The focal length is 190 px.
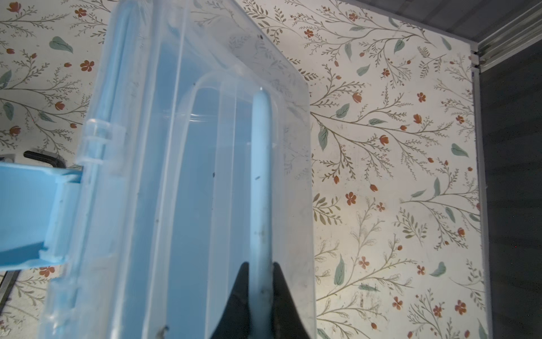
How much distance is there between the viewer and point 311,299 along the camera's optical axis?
0.223 meters

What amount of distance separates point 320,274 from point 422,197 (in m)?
0.190

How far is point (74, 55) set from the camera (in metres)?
0.257

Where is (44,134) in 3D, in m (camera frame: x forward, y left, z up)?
(0.233, 0.266, 0.036)

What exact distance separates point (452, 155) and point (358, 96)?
0.176 metres

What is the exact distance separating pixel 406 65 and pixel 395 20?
0.086m

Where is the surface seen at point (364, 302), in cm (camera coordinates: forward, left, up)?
(24.2, -13.2, -16.4)

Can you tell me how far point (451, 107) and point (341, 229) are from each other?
0.930ft

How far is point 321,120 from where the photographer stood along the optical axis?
28.5 cm

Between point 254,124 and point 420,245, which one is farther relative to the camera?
point 420,245

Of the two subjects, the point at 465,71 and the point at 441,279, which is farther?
the point at 465,71

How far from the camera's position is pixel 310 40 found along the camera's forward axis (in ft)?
1.023

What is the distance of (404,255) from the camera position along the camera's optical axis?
26.1 centimetres

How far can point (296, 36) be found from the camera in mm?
310

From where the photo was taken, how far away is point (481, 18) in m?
0.353

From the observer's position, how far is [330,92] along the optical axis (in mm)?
297

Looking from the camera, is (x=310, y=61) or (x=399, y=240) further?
(x=310, y=61)

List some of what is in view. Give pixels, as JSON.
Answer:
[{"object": "blue latch", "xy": [26, 211]}, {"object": "pale-blue handle", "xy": [261, 176]}]
